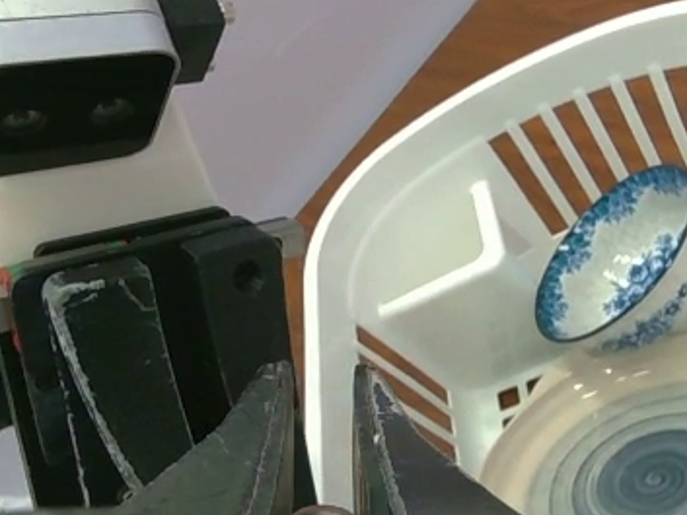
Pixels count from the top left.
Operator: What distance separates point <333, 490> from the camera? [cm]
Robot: 36.9 centimeters.
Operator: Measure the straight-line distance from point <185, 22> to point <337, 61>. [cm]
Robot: 67.1 centimeters.
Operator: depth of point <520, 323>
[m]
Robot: 0.490 meters.
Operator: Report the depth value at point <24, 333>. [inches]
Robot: 6.4 inches.
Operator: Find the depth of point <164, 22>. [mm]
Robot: 154 millimeters.
